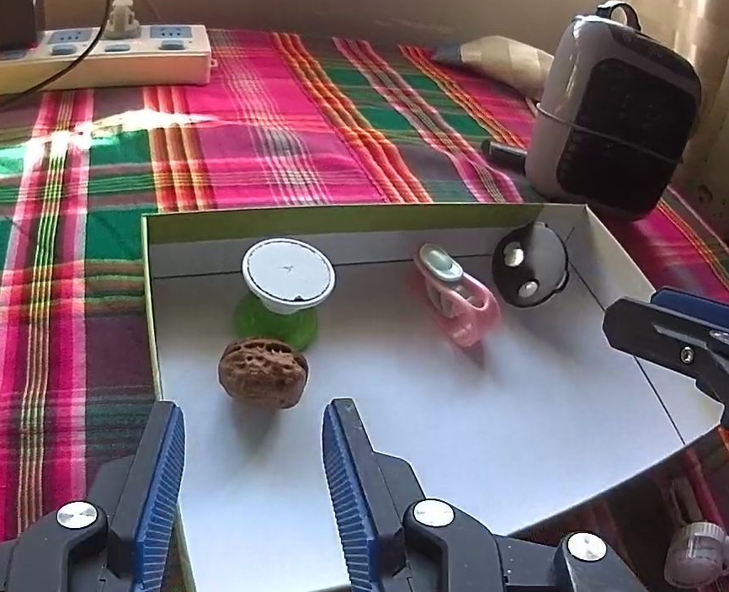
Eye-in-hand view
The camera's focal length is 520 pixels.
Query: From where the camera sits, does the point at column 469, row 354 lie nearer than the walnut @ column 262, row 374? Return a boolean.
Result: False
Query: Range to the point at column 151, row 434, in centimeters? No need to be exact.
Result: About 10 cm
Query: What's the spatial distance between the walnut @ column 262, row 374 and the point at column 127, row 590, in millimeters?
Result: About 103 mm
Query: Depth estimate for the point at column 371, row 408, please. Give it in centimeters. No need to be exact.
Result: About 20 cm
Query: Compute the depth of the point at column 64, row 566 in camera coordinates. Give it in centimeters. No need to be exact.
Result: About 6 cm
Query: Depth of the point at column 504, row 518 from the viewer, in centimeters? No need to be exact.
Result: About 18 cm
